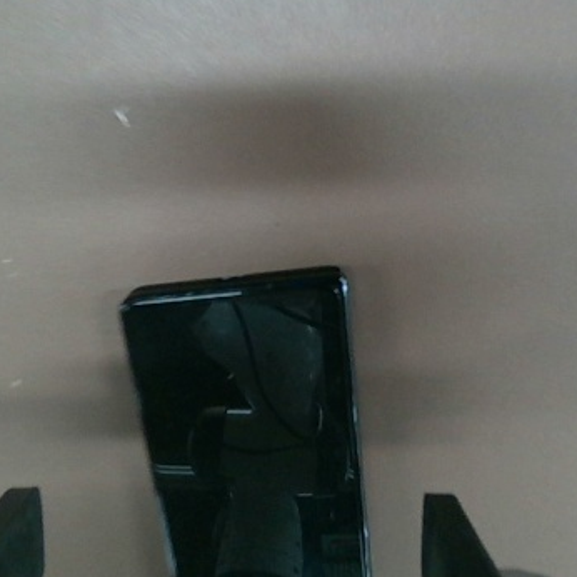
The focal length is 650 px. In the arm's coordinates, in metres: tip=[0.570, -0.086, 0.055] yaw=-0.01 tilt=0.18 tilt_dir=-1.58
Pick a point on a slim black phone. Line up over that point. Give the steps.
Slim black phone: pixel (240, 361)
Spot straight below the gripper: (245, 413)
Offset right in the image ≈ -0.001 m
Offset up in the image ≈ 0.018 m
Image right, in the arm's axes = (cos(yaw), sin(yaw)) = (cos(-0.01), sin(-0.01)) = (1.000, -0.010)
Image up, in the arm's axes = (-sin(yaw), cos(yaw)) = (0.010, 1.000)
Move = offset right × image right + offset up × image up = -0.001 × (1.000, -0.010) + 0.018 × (0.010, 1.000) = (-0.001, 0.018) m
Goal = tip + move = (0.570, -0.086) + (-0.001, 0.018) = (0.569, -0.068) m
Length of the move = √((-0.001)² + 0.018²) = 0.018 m
Lined up before moving (within 0.02 m)? 0.018 < 0.02, so yes
